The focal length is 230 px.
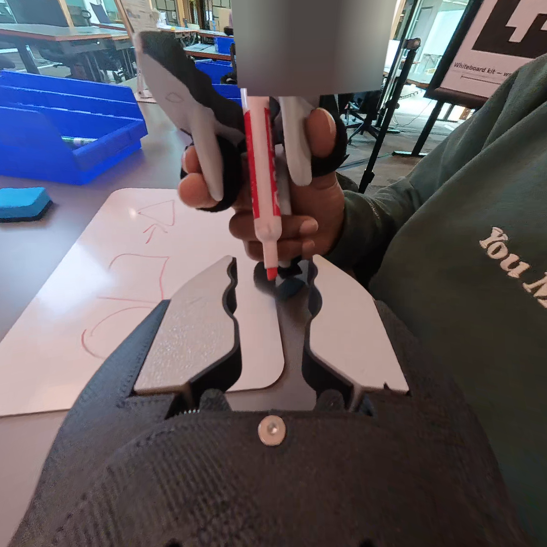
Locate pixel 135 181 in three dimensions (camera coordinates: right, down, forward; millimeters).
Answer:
(-236, -158, 393)

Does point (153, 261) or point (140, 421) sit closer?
point (140, 421)

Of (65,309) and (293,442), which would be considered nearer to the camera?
(293,442)

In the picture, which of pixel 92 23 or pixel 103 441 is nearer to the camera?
pixel 103 441

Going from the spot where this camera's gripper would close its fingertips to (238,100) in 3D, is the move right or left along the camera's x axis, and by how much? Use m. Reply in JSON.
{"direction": "left", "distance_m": 0.096}

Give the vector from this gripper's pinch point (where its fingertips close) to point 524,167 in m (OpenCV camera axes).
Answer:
(0.188, -0.070, 0.027)

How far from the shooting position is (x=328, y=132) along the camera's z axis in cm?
11.5

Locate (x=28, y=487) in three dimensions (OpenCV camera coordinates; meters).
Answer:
(-0.143, 0.125, 0.134)

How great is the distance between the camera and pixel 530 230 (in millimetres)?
155

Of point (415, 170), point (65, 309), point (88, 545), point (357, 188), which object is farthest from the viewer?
point (357, 188)

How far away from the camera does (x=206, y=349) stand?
0.07 m

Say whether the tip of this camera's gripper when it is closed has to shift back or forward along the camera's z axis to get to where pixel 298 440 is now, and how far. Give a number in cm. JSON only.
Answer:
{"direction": "back", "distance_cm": 9.6}

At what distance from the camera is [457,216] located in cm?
20.2

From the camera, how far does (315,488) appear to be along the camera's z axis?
42 mm

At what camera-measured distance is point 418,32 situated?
3863 mm

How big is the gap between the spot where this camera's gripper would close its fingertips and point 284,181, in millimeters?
57

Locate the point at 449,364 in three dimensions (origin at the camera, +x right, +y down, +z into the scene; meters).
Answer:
(0.127, 0.066, 0.166)

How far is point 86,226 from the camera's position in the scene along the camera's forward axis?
0.30 metres

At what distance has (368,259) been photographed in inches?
10.93

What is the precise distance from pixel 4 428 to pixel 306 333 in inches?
8.60

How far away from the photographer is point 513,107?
19.5 cm

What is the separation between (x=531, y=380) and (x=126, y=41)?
529.7cm

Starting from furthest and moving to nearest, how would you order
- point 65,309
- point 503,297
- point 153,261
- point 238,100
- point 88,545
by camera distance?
point 238,100 → point 153,261 → point 65,309 → point 503,297 → point 88,545

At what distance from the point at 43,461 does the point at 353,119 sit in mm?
4636

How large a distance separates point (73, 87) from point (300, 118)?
59.4 centimetres

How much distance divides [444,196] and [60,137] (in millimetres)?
469

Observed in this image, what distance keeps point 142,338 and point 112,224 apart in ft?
0.98
